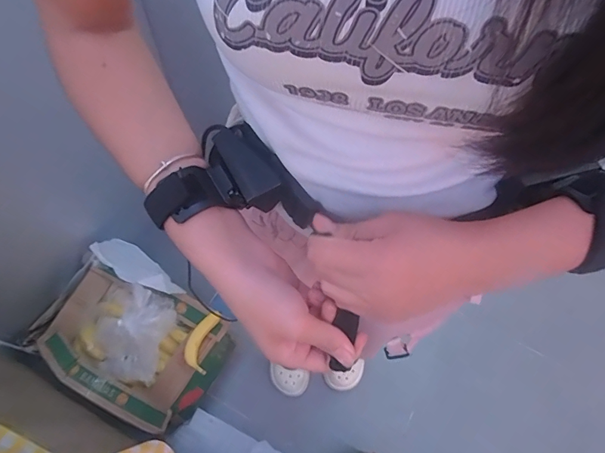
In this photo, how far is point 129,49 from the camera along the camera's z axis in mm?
322

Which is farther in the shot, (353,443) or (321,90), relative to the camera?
(353,443)

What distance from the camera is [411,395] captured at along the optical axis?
1258mm

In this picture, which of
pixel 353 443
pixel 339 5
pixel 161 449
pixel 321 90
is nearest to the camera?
pixel 339 5

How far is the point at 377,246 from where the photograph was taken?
26.1 centimetres

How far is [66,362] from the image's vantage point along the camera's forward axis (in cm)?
108.1

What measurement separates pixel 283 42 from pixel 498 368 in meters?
1.370

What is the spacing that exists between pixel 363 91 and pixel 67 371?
116.3 centimetres

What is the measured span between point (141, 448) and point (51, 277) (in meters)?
0.690

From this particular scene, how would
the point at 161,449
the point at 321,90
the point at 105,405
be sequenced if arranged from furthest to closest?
the point at 105,405, the point at 161,449, the point at 321,90

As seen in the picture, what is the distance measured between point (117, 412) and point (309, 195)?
969 millimetres

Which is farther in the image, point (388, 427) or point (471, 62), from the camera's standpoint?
point (388, 427)

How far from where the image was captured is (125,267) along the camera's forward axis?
1138 mm

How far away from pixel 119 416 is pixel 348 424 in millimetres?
631

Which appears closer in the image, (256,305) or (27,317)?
(256,305)

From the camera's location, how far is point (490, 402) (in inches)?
48.27

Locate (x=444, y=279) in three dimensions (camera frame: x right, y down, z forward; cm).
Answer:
(9.4, 3.5, 27.2)

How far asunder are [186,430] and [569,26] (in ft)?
4.009

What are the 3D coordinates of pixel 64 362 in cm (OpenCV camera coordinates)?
(-62.7, 35.8, 107.8)

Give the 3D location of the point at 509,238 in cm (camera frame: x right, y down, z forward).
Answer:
(13.8, 0.8, 27.3)

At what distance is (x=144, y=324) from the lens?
3.423 feet

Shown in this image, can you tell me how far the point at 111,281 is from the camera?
1145mm

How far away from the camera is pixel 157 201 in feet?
0.974
